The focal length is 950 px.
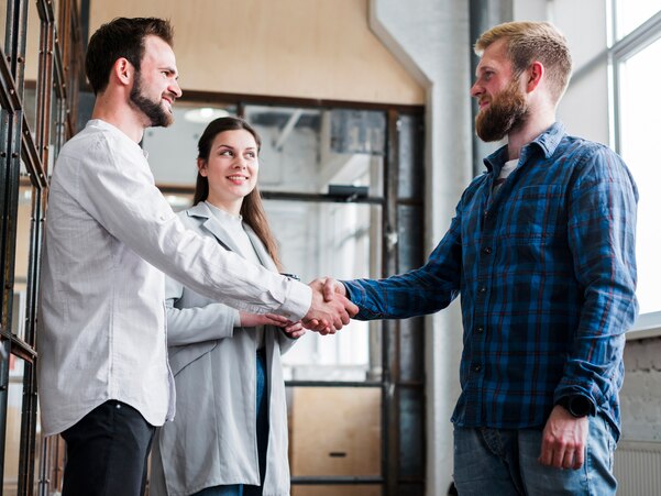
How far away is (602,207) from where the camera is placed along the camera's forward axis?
6.22ft

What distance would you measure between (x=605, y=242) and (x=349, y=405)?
3881mm

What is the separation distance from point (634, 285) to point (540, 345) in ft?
0.73

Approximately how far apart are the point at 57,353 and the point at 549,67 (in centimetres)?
130

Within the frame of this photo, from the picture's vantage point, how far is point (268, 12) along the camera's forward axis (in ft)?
18.7

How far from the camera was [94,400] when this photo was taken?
1756mm

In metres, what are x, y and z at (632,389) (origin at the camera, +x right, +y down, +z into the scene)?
(1.34, 0.63, 4.22)

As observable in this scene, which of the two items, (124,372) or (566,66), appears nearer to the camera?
(124,372)

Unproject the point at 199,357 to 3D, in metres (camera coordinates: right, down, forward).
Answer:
(-0.33, 0.28, 2.39)

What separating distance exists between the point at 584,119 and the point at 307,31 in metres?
1.72

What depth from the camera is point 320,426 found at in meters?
5.55

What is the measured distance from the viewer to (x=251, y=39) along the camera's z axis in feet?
18.5

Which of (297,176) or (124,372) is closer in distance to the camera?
(124,372)

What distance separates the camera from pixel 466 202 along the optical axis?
2.33 metres

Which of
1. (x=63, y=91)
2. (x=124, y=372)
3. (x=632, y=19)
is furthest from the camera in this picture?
(x=632, y=19)

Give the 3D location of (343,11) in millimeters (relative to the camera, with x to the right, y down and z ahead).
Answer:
(80, -1435, 5782)

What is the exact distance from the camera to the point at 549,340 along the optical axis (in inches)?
76.7

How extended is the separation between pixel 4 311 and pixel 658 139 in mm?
3340

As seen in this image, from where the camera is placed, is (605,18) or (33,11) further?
(605,18)

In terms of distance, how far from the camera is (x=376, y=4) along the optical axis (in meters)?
5.72

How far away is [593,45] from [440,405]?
7.20 ft

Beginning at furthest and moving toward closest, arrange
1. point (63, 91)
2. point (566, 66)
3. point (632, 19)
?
point (632, 19), point (63, 91), point (566, 66)

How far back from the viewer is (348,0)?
5797 millimetres
